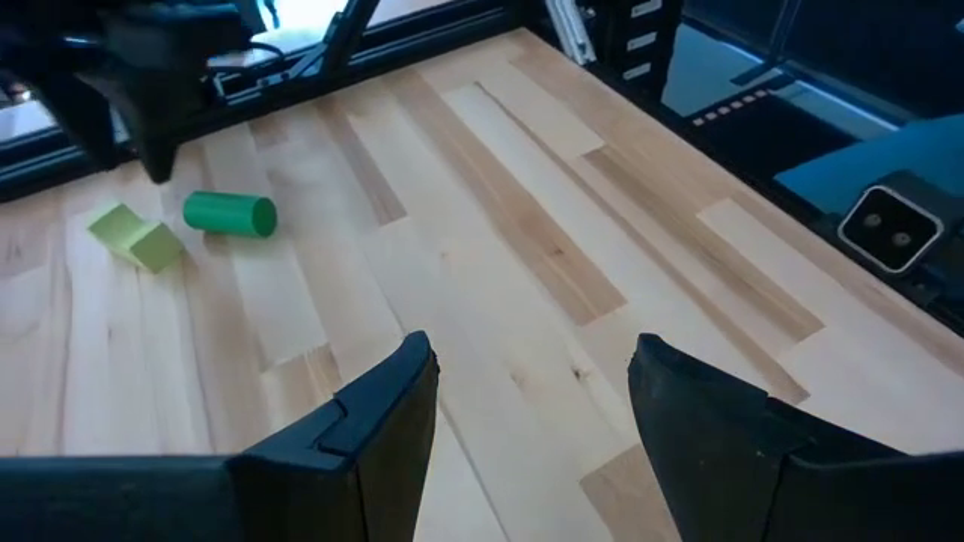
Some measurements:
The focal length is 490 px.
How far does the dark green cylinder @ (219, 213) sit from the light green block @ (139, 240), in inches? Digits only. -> 2.2
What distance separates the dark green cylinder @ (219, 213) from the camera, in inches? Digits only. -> 14.0
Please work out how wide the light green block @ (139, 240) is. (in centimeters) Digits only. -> 2.9
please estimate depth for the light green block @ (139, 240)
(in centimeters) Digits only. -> 34.0
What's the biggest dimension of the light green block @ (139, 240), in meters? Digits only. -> 0.066
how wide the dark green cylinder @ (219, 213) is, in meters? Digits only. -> 0.028
